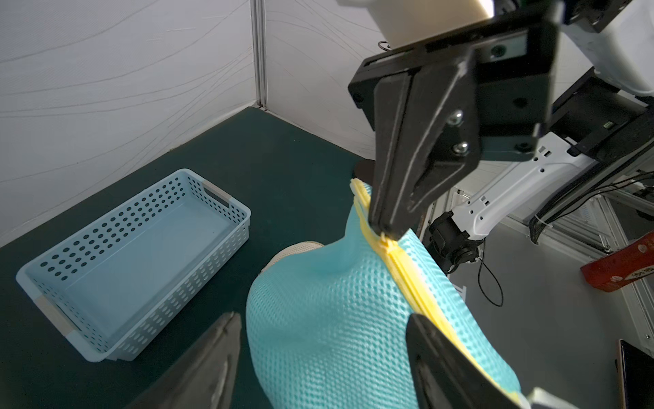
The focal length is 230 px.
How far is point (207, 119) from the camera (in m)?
0.763
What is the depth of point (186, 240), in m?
0.498
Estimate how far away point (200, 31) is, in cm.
61.9
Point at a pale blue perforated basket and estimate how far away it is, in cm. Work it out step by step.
Position in the image: (112, 283)
Edges: (102, 216), (186, 303)
Span in pixels = √((186 − 102)² + (303 − 216)²) = 121 px
Actual span ≈ 21.7 cm
Depth = focal length × actual span / span in pixels = 230 × 21.7 / 121 = 41.2 cm
